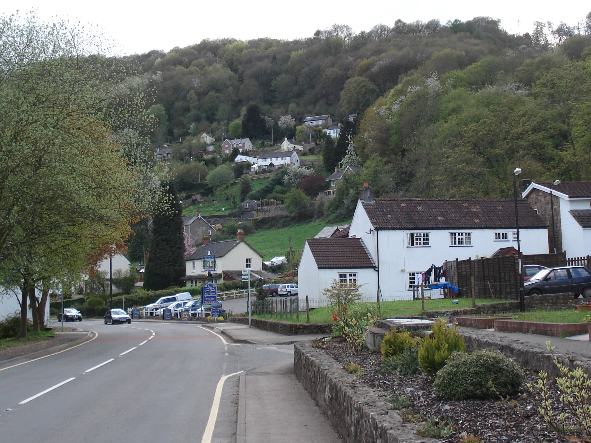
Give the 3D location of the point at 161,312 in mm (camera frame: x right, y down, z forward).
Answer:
(-13623, 9192, 60538)

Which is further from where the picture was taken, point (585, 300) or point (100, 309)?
point (100, 309)

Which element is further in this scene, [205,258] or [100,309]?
[100,309]

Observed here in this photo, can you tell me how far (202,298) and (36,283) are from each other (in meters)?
13.1

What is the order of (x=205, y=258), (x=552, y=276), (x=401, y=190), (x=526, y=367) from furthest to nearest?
(x=401, y=190), (x=205, y=258), (x=552, y=276), (x=526, y=367)

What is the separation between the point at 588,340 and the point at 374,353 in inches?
144

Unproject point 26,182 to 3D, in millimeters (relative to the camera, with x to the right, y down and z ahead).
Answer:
(-9585, -1377, 20986)

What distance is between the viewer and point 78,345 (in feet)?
86.9

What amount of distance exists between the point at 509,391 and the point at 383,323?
24.6ft

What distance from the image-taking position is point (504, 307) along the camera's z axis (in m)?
24.5

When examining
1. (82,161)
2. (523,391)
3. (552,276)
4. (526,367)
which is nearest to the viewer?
(523,391)

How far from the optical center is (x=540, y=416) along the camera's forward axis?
5225 mm

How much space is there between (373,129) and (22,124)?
192ft

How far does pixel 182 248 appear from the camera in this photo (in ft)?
243

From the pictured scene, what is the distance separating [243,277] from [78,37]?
16.8 metres

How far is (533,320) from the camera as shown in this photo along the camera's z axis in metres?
14.6

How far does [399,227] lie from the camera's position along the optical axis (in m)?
39.1

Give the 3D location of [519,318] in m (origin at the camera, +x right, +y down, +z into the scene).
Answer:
(5.85, 2.54, 15.65)

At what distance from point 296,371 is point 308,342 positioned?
1.39 metres

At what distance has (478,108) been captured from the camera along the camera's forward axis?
5884cm

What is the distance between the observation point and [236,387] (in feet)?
43.1

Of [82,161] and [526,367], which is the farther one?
[82,161]

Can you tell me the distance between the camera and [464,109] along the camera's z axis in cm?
6157
